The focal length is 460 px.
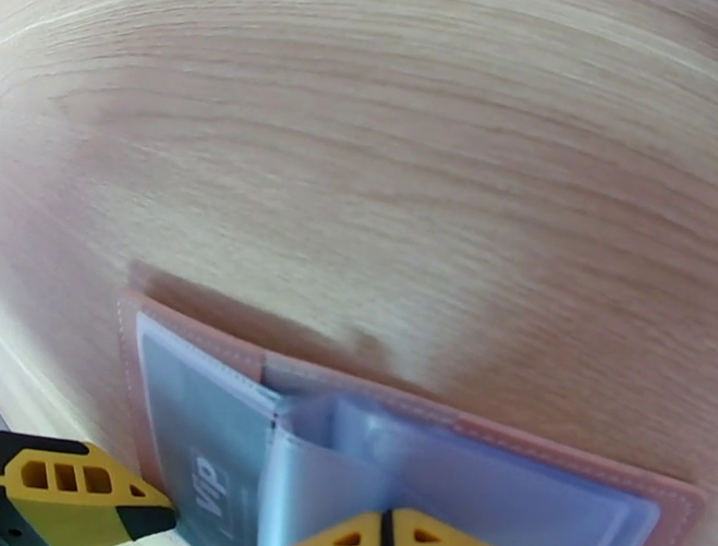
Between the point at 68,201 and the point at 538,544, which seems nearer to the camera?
the point at 538,544

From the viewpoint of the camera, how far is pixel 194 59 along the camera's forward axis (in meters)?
0.10

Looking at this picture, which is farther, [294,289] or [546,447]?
[294,289]

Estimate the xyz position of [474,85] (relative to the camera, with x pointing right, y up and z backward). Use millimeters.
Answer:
(20, 34, -75)

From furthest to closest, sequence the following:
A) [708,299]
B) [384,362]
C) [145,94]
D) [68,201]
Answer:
1. [68,201]
2. [145,94]
3. [384,362]
4. [708,299]

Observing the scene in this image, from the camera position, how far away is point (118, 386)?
143 millimetres

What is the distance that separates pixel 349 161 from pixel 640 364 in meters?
0.07

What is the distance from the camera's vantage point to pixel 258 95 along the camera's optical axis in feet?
0.32

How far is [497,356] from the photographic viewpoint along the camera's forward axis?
81 millimetres

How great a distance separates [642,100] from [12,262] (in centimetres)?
25.9

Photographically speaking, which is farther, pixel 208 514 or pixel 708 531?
pixel 208 514

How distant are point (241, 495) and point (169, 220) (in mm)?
77

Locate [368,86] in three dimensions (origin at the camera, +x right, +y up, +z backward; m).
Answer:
(0.002, 0.036, -0.084)

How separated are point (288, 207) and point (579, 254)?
59 millimetres

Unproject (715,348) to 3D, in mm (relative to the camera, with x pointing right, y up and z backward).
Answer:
(63, -12, -61)

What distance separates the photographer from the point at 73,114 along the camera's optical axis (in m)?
0.14

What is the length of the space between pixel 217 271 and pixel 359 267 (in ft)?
0.13

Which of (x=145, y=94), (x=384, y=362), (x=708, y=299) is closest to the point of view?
(x=708, y=299)

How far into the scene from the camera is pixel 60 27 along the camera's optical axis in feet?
0.46

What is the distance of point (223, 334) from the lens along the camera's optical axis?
0.366 feet

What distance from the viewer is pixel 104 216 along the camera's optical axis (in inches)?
5.16

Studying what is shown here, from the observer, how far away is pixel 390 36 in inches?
3.17

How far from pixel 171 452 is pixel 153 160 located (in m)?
0.09
